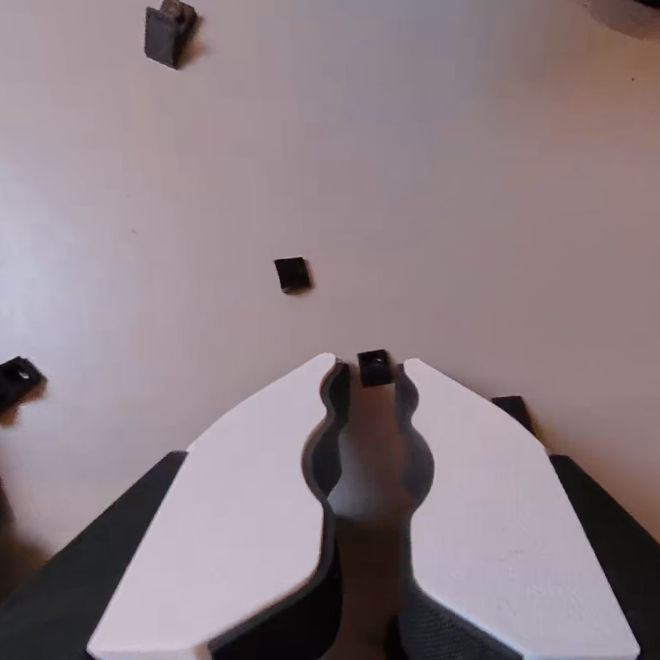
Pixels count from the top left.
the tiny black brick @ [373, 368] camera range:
0.15 m.
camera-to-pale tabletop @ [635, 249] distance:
0.15 m.
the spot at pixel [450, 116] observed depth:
0.16 m.
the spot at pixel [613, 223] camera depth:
0.15 m.
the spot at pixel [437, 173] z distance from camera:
0.15 m.
